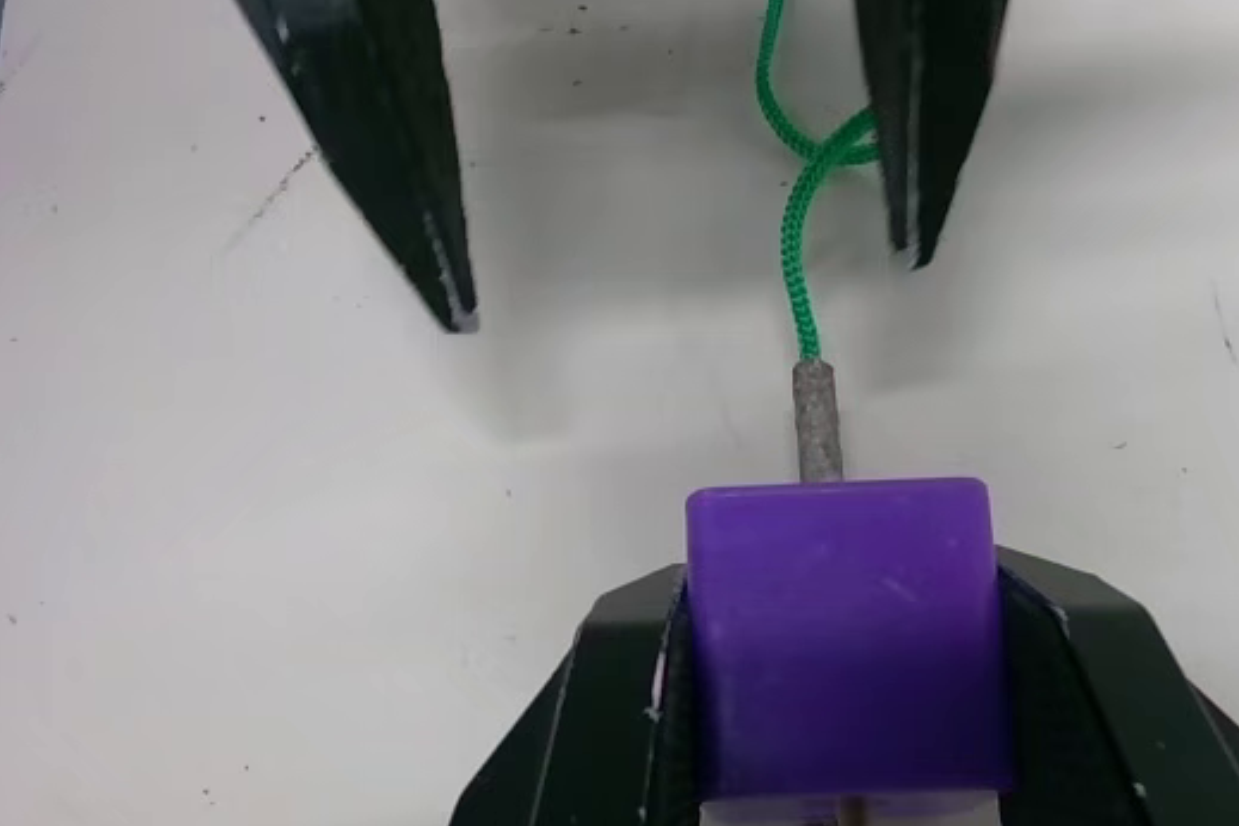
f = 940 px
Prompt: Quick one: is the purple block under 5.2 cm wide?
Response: yes

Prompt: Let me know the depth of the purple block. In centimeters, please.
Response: approx. 8.1 cm

